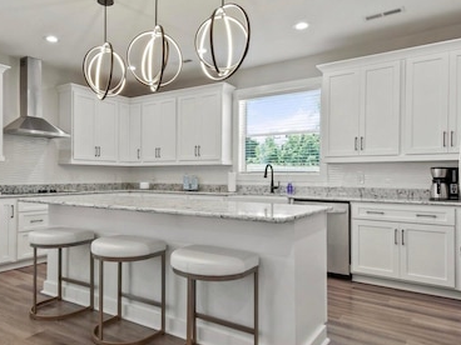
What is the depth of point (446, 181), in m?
3.766
